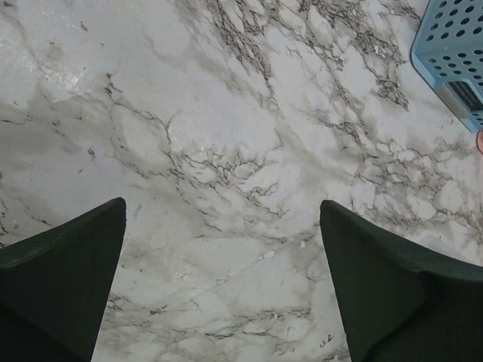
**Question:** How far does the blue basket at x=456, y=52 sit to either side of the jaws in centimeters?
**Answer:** right: 24.3

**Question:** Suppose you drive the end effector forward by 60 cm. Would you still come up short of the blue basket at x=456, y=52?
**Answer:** nope

